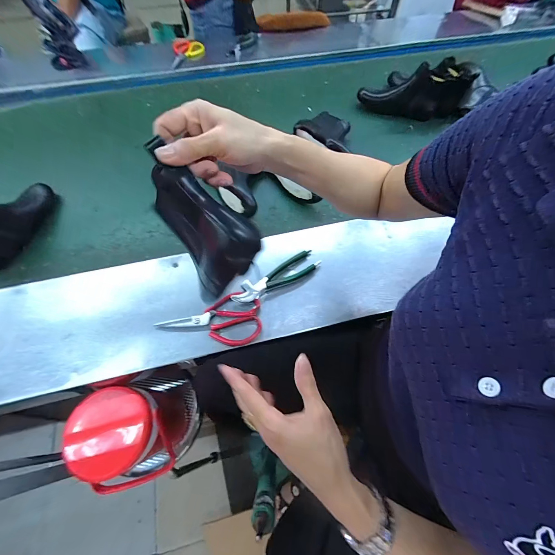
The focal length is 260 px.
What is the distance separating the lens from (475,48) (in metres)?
1.017

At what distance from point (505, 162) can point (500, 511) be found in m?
0.229

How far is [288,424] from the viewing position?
9.73 inches

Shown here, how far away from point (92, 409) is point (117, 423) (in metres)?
0.050

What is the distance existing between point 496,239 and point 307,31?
131.4 centimetres

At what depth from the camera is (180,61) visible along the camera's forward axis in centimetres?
91.6

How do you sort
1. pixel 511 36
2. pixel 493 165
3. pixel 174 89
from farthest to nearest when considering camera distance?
pixel 511 36 > pixel 174 89 > pixel 493 165

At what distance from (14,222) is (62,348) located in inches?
13.07

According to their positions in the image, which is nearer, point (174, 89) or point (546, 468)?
point (546, 468)

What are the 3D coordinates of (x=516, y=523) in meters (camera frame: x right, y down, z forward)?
(0.146, 0.150, 0.156)

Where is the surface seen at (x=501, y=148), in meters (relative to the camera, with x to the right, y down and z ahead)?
(0.158, -0.091, 0.180)

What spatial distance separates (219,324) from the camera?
1.627 ft

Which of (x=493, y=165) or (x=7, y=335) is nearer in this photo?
(x=493, y=165)

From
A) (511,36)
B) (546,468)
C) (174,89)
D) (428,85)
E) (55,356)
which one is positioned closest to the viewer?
(546,468)

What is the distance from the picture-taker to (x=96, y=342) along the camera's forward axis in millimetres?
490

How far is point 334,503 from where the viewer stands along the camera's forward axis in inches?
8.95

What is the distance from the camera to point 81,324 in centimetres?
50.2

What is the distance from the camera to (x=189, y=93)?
2.876 feet

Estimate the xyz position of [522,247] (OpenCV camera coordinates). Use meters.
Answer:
(0.163, -0.020, 0.169)

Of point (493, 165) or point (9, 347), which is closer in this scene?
point (493, 165)

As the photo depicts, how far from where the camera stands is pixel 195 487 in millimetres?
997

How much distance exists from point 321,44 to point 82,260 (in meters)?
1.091

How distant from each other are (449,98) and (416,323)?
87.3 centimetres
